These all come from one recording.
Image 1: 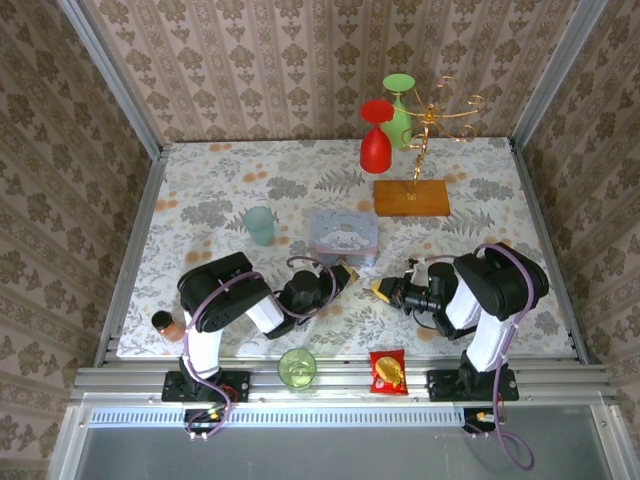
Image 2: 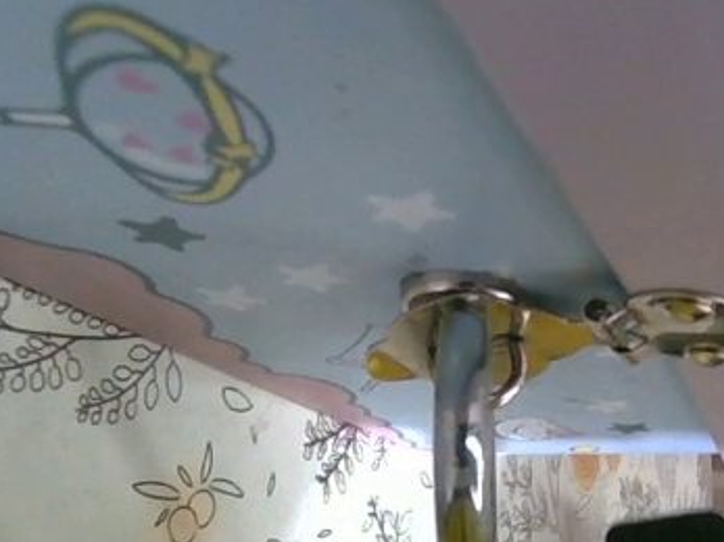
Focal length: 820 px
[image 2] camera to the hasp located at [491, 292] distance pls 7.2 centimetres
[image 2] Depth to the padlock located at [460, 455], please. 6.7 centimetres
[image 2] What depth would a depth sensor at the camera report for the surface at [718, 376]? 8.6 centimetres
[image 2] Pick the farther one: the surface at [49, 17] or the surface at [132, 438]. The surface at [132, 438]
